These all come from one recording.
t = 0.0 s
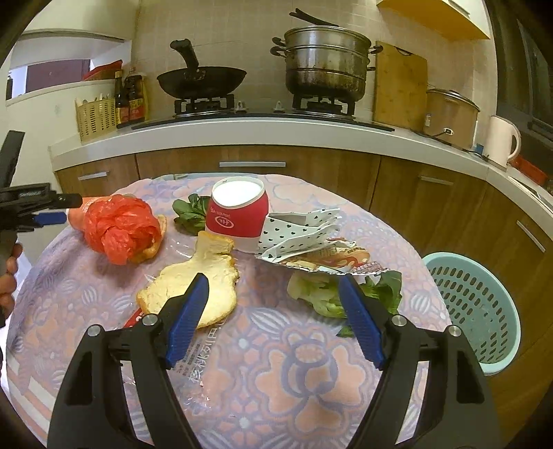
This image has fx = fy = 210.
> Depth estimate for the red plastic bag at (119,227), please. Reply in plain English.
16.7 centimeters, roughly.
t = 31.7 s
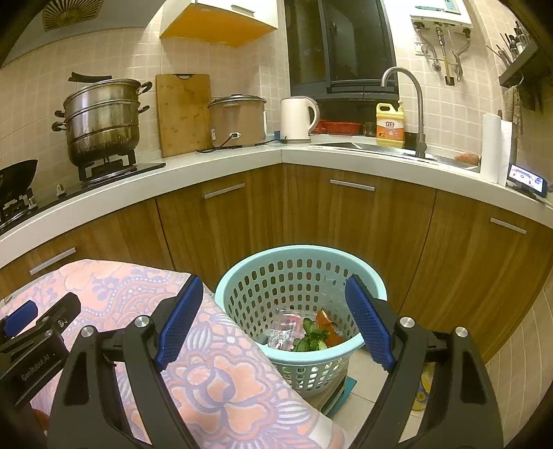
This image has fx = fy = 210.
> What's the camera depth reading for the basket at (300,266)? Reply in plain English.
I'd estimate 44.0 centimeters.
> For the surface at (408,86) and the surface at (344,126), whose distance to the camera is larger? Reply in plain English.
The surface at (344,126) is further away.
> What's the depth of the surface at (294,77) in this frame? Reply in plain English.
Close to 117.6 centimeters.
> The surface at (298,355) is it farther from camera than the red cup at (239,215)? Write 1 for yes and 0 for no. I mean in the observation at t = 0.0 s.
0
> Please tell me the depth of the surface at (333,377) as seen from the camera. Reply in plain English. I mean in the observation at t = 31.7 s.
It's 29.7 centimeters away.
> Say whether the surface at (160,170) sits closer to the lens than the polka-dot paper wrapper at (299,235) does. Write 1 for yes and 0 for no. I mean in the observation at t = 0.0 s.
0
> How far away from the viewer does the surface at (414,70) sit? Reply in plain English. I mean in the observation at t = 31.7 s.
The depth is 65.7 centimeters.
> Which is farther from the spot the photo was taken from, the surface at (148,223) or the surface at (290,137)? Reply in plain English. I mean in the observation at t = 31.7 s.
The surface at (290,137) is farther.
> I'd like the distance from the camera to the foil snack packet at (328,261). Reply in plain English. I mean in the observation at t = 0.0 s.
The depth is 15.9 centimeters.
